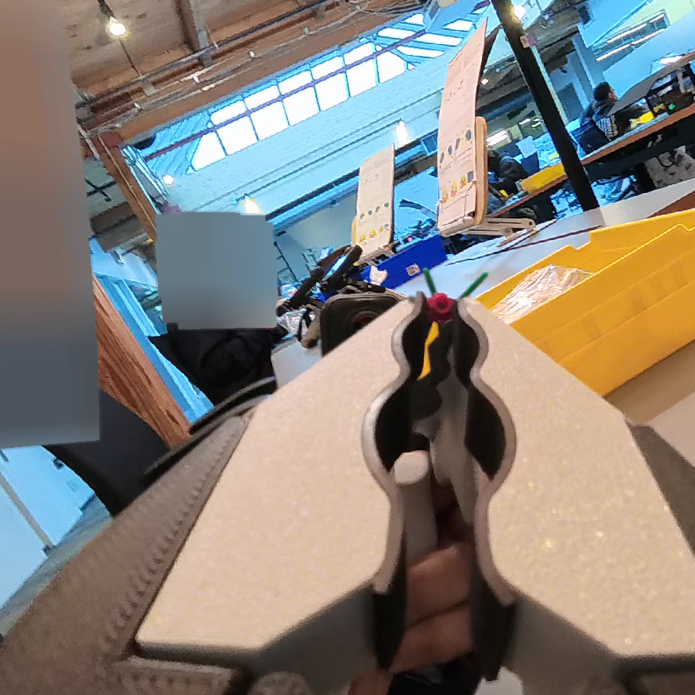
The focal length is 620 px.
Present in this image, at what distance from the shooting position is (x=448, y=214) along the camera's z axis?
59.82 inches

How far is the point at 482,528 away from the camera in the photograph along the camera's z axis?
0.076 metres

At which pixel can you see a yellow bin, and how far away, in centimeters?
(624, 305), 49.6 centimeters

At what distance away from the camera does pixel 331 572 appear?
0.072 m

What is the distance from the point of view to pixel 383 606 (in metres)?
0.071

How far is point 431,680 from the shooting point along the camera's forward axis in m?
0.213

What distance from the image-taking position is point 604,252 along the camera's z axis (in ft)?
2.251

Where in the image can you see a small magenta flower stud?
[440, 305]

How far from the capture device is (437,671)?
0.214 metres
